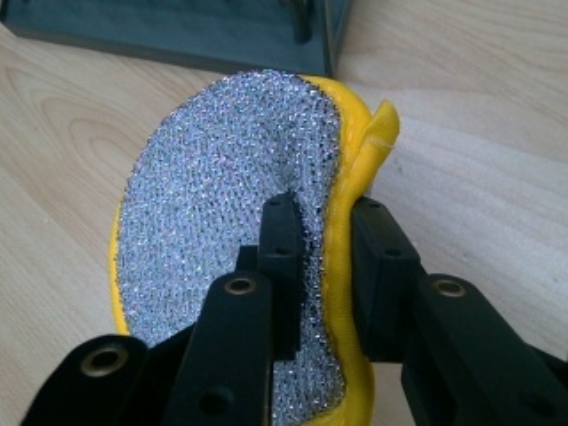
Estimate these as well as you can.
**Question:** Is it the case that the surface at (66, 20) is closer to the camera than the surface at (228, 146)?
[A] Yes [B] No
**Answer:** [B] No

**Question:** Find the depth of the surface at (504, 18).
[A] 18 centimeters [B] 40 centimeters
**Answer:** [A] 18 centimeters

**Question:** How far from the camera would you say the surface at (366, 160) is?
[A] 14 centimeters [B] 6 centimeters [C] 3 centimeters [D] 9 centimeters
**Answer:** [D] 9 centimeters

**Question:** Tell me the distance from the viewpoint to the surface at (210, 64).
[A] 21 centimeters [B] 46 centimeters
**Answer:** [A] 21 centimeters

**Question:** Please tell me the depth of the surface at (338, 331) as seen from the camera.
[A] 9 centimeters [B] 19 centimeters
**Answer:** [A] 9 centimeters

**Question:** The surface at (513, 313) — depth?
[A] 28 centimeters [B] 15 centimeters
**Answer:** [B] 15 centimeters

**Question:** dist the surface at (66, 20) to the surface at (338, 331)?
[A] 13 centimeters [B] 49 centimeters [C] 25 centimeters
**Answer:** [C] 25 centimeters

